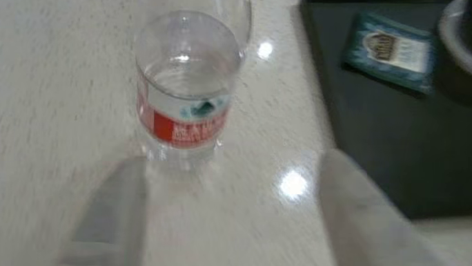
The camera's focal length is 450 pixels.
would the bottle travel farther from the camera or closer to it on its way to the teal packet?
farther
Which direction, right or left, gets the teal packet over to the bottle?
left
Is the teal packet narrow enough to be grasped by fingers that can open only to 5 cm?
no
